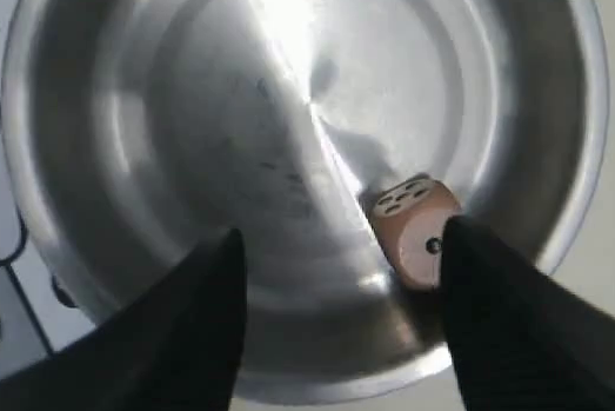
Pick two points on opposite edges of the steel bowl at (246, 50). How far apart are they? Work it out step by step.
Real span ≈ 18.1 cm
Opposite edges: (5, 137), (603, 137)
Span in the image = 603 - 5 = 598 px
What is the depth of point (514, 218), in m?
0.209
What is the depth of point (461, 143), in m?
0.222
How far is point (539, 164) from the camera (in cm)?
20.8
